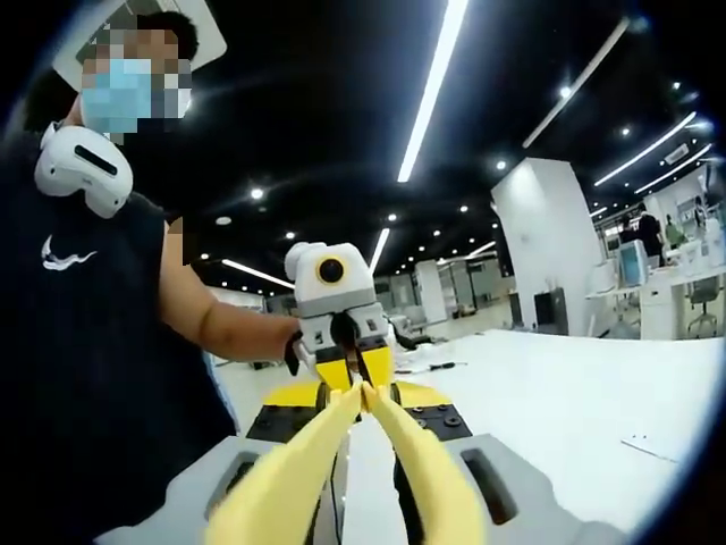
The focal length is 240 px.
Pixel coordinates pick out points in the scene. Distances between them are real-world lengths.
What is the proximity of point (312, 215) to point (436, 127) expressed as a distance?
225.0 cm

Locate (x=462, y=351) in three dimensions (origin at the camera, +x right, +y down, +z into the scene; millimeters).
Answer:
(670, 473, 1395)

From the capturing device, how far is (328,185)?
2981mm

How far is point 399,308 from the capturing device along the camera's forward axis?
5.573m

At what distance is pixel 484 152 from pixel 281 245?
3804 millimetres

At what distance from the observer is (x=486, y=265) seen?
5.248 metres

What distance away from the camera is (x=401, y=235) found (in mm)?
4726

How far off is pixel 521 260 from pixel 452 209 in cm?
161.7

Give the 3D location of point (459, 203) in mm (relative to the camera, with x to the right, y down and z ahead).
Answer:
(1739, -1268, 3711)

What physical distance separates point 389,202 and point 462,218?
1.704 m

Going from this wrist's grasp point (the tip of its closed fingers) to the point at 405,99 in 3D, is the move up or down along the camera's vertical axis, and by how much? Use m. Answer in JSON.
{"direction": "up", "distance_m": 1.699}

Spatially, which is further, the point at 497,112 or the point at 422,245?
the point at 422,245

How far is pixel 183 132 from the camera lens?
155.7 centimetres

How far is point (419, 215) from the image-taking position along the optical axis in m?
4.017

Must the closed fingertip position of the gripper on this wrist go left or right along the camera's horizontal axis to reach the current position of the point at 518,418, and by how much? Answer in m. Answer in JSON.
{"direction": "right", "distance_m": 0.439}

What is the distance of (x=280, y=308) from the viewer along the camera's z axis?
5.398 metres

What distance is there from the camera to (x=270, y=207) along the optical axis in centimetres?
321.6

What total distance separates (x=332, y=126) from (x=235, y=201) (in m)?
1.748

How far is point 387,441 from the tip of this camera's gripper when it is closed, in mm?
619

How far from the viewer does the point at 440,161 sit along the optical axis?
2.684 metres

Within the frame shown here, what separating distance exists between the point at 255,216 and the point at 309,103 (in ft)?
6.787

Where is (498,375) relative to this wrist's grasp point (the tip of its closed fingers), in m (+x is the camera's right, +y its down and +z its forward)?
(0.585, 0.358, 0.707)

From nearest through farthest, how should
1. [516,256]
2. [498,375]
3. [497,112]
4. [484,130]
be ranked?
[498,375]
[497,112]
[484,130]
[516,256]

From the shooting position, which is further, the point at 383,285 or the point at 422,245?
the point at 383,285

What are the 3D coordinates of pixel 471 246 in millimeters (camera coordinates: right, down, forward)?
(2628, -721, 5119)

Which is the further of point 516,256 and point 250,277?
point 250,277

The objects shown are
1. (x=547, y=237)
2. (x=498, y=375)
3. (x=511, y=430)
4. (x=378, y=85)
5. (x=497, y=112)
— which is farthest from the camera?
(x=547, y=237)
